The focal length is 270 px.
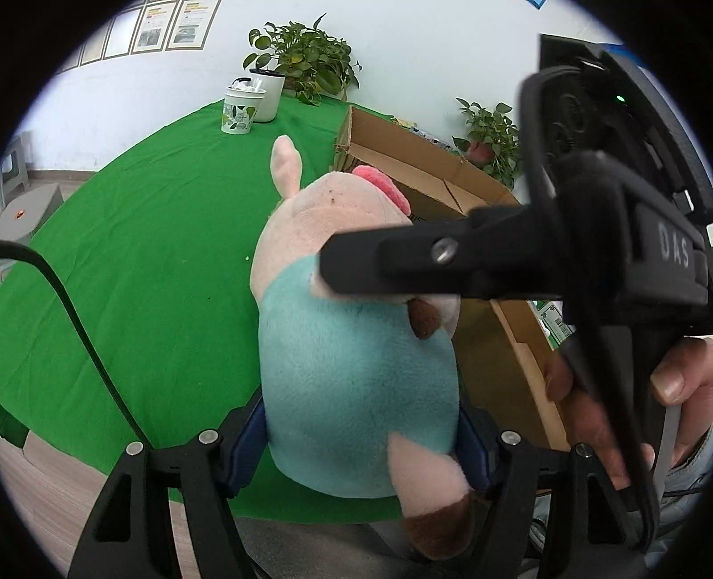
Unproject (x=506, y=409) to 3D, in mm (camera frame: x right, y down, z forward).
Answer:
(107, 73, 169)

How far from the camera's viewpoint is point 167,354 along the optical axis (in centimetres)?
12.9

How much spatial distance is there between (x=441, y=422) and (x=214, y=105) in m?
0.683

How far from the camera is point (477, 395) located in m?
0.197

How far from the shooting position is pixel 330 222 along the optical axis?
10.6 cm

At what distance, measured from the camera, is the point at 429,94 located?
948 mm

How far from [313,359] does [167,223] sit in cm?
20.2

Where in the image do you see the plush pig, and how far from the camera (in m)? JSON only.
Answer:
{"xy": [356, 356], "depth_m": 0.080}

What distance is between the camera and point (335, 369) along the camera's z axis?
8.0cm

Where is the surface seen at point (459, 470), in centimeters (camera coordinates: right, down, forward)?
(3.1, 5.1, 7.1)

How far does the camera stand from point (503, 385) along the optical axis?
177 millimetres

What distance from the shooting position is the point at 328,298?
0.284 ft

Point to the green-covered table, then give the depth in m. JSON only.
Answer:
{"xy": [146, 250], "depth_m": 0.161}

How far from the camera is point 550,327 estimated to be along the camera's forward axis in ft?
1.168

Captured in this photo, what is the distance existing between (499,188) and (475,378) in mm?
576

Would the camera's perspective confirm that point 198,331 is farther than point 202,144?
No

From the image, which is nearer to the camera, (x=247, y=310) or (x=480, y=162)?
(x=247, y=310)

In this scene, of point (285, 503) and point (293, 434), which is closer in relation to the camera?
point (293, 434)

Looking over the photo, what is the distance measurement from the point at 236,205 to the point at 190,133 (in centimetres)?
23.6
